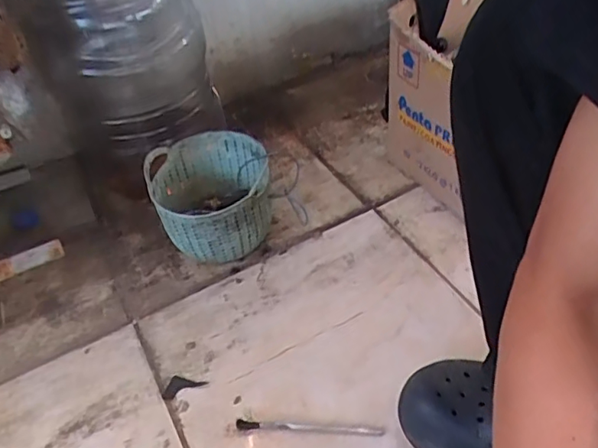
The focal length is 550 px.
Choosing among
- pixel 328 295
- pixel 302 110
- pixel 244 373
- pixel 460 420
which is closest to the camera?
pixel 460 420

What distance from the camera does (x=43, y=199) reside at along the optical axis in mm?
918

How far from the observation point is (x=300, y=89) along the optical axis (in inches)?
44.13

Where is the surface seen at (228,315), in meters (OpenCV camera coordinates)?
(-0.097, 0.126, 0.757)

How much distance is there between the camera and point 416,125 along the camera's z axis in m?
0.829

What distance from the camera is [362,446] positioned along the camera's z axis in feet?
2.009

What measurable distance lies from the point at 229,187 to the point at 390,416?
1.484ft

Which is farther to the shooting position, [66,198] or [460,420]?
[66,198]

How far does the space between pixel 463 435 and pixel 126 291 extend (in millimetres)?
506

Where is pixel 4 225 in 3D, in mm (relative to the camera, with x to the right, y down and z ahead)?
(-474, 3, 887)

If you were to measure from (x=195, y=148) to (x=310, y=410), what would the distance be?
43.5 cm

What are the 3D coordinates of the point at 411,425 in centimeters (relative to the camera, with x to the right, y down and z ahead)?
(11.6, 20.8, 56.8)

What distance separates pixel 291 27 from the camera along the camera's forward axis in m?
1.114

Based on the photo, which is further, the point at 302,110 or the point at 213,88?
the point at 302,110

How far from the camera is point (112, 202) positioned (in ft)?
3.105

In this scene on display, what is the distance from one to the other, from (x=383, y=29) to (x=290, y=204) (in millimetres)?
552

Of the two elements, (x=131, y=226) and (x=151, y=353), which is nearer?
(x=151, y=353)

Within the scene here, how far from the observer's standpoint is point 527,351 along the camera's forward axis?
33.0 centimetres

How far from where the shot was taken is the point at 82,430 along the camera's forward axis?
0.659 m

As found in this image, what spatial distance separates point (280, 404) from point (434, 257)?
1.016 ft

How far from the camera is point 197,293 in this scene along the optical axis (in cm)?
78.8

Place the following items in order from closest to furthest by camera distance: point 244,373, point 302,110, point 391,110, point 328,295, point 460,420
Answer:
1. point 460,420
2. point 244,373
3. point 328,295
4. point 391,110
5. point 302,110

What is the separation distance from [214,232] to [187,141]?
174 millimetres
